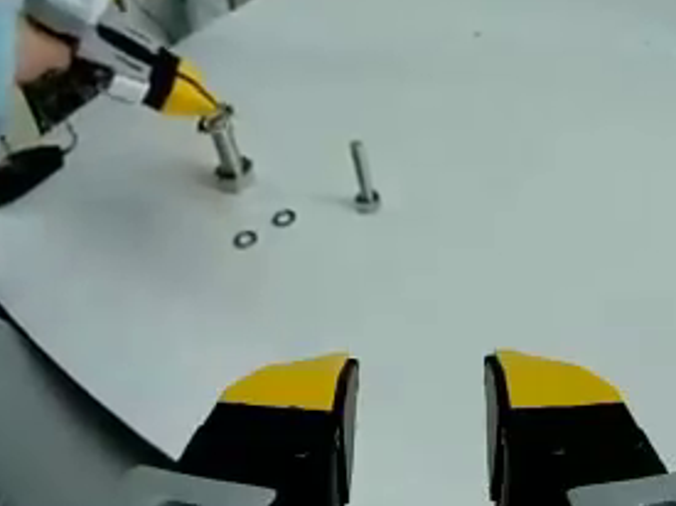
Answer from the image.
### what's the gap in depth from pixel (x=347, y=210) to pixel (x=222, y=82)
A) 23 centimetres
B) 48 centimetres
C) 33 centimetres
A) 23 centimetres

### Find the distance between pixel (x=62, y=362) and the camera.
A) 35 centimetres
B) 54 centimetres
A) 35 centimetres

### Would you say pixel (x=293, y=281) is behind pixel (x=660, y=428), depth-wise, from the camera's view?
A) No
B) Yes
B) Yes

